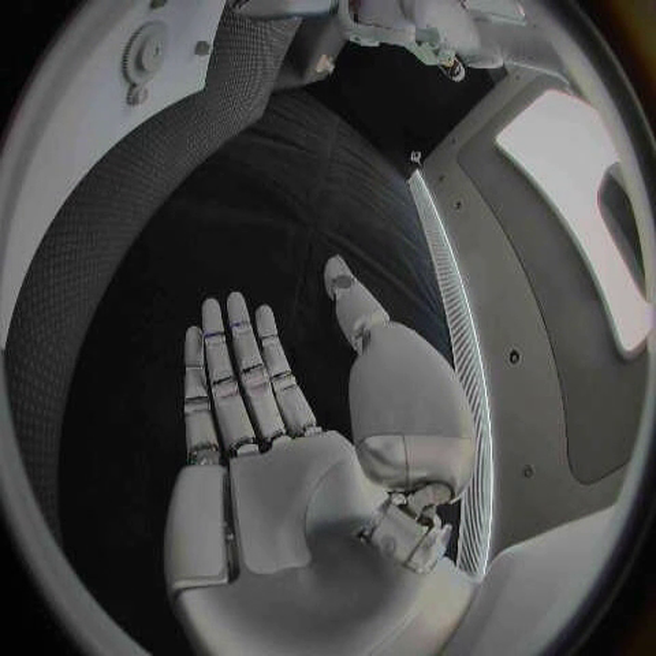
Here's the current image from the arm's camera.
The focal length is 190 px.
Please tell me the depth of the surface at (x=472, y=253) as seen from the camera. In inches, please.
Approx. 53.4 in.
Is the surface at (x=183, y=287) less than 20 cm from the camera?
No.
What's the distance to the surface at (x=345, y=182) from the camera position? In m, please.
Approx. 1.114 m.
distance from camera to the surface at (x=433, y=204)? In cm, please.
Approx. 180.3 cm.
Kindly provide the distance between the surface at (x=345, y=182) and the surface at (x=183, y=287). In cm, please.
Approx. 111.7 cm.
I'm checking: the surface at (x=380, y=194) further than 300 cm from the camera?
No.
